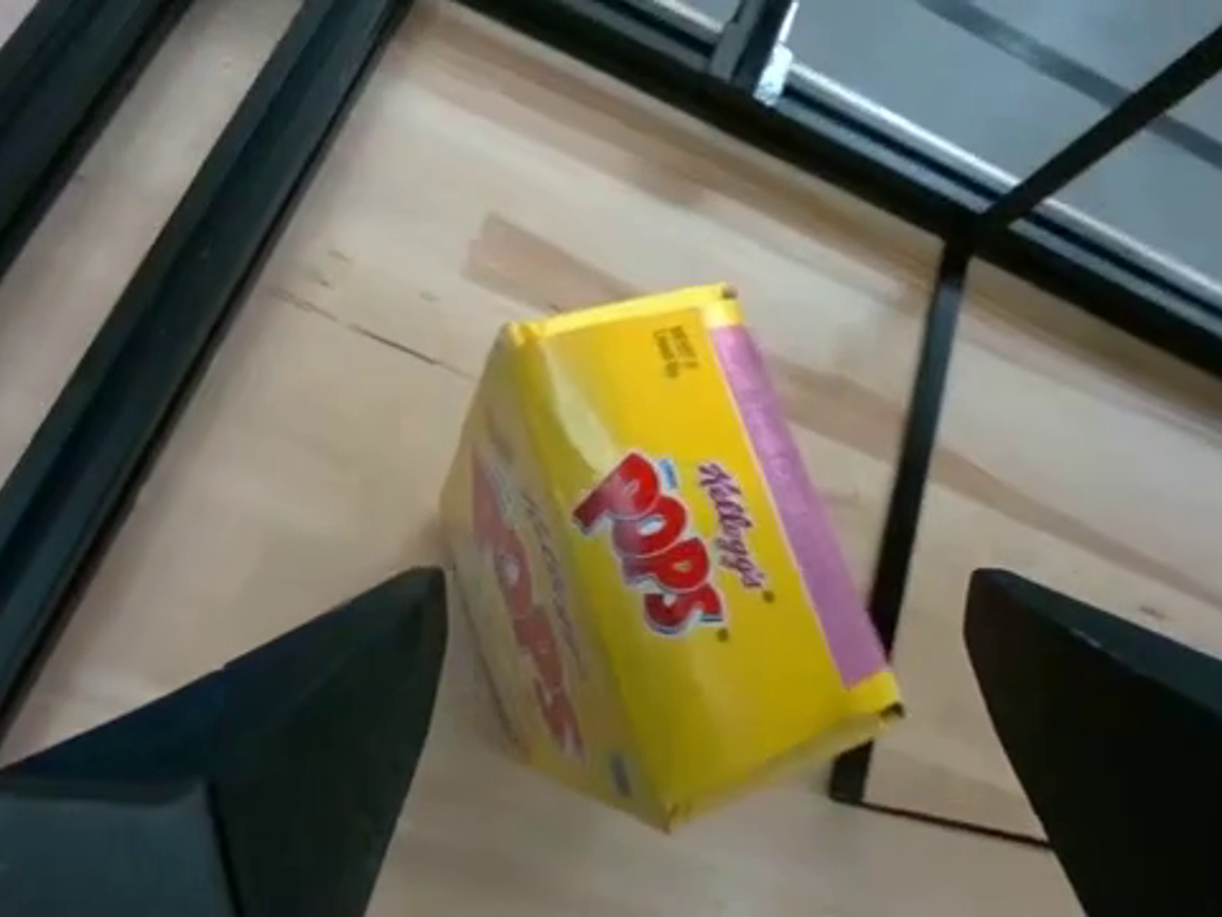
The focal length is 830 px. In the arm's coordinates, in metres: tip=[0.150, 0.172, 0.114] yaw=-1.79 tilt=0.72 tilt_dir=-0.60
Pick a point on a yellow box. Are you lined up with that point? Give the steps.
Yellow box: pixel (675, 551)
Where the gripper would land if lowered vertically: (717, 609)
Gap right in the picture ≈ -0.006 m
Gap up in the picture ≈ 0.008 m
Picture right, in the arm's axes = (cos(yaw), sin(yaw)) = (cos(-1.79), sin(-1.79)) = (-0.217, -0.976)
Picture up, in the arm's axes = (-sin(yaw), cos(yaw)) = (0.976, -0.217)
Move = gap right × picture right + gap up × picture up = -0.006 × (-0.217, -0.976) + 0.008 × (0.976, -0.217) = (0.009, 0.004) m
New position = tip + move = (0.150, 0.172) + (0.009, 0.004) = (0.159, 0.176) m
Length of the move = √(0.009² + 0.004²) = 0.010 m
Lined up (within 0.02 m)? 0.010 < 0.02, so yes
